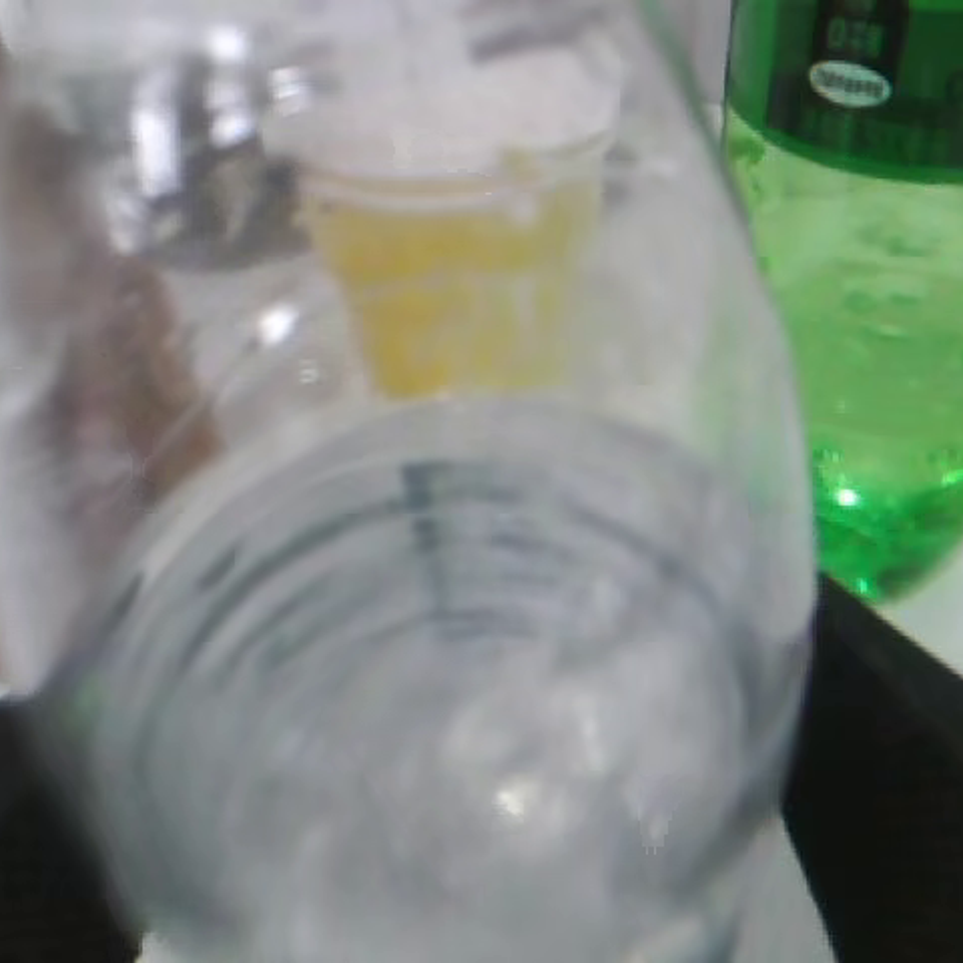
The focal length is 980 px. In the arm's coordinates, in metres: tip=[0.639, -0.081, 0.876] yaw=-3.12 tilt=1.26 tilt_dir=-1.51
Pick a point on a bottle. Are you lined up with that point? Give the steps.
Bottle: at (925, 149)
Spot straight below the gripper: (512, 792)
Gap right in the picture ~ 0.060 m
Gap up in the picture ~ 0.041 m
Picture right, in the arm's axes = (cos(yaw), sin(yaw)) = (cos(-3.12), sin(-3.12)) = (-1.000, -0.022)
Picture up, in the arm's axes = (-sin(yaw), cos(yaw)) = (0.022, -1.000)
Move = gap right * picture right + gap up * picture up = 0.060 * (-1.000, -0.022) + 0.041 * (0.022, -1.000) = (-0.059, -0.042) m
New position = tip + move = (0.639, -0.081) + (-0.059, -0.042) = (0.580, -0.123) m
Length of the move = sqrt((-0.059)**2 + (-0.042)**2) = 0.072 m
Lined up (within 0.02 m)? 0.072 >= 0.02, so no
